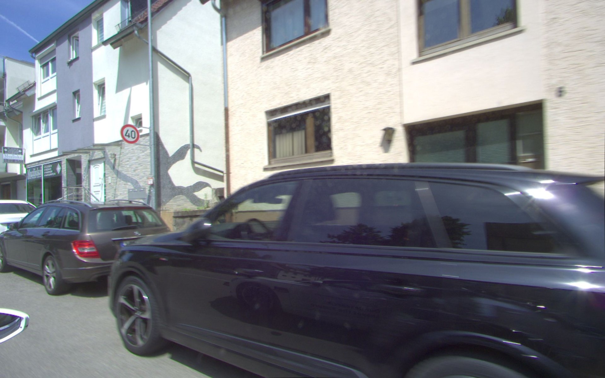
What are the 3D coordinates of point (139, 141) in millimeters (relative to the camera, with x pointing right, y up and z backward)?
(-5253, 1635, -9942)

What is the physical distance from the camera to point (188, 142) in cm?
1158

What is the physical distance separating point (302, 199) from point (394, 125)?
4.18 m

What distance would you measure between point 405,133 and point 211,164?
8.72 m

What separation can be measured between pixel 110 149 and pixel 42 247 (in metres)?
8.24

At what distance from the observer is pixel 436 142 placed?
5.55m

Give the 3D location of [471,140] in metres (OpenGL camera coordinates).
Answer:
(2.84, 0.87, -5.22)

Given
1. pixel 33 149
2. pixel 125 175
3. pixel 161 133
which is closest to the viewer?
pixel 161 133

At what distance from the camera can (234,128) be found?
28.1 ft

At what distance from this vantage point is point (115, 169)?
12.0 metres

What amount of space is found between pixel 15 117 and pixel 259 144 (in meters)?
20.4

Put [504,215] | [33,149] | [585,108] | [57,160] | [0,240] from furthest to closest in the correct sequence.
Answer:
[33,149]
[57,160]
[0,240]
[585,108]
[504,215]

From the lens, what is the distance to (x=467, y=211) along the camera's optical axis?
172 cm

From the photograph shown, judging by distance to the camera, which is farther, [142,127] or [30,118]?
[30,118]

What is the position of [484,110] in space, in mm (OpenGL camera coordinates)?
(2874, 1289, -4905)

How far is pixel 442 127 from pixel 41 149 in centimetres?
1927

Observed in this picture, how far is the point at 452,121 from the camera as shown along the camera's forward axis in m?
5.40

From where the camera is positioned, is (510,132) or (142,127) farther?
(142,127)

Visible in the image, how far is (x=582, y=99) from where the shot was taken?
425 cm

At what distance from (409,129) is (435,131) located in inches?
19.0

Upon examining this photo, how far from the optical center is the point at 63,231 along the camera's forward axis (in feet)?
16.3

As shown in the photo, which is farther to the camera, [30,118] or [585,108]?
[30,118]

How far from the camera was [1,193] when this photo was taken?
2166 cm
